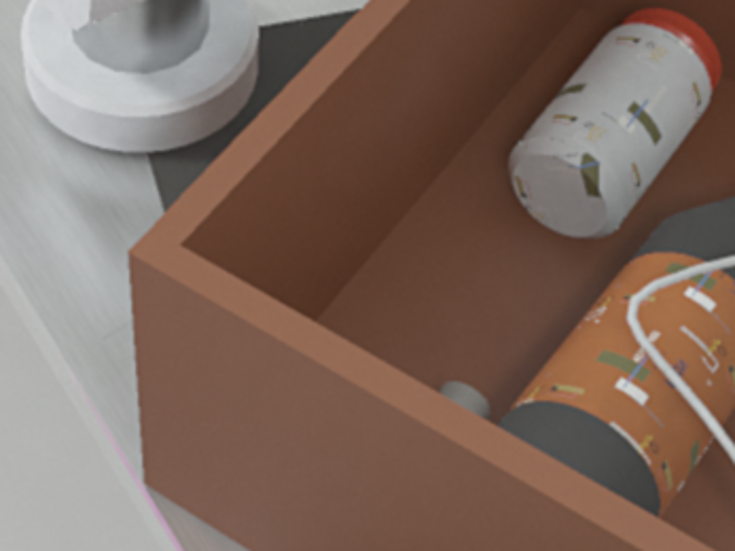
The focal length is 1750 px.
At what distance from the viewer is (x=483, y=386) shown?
83.0 centimetres

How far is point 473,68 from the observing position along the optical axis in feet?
2.860

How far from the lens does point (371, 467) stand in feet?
2.162

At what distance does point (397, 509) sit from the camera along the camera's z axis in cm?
67.0

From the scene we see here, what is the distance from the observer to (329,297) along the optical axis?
847 millimetres
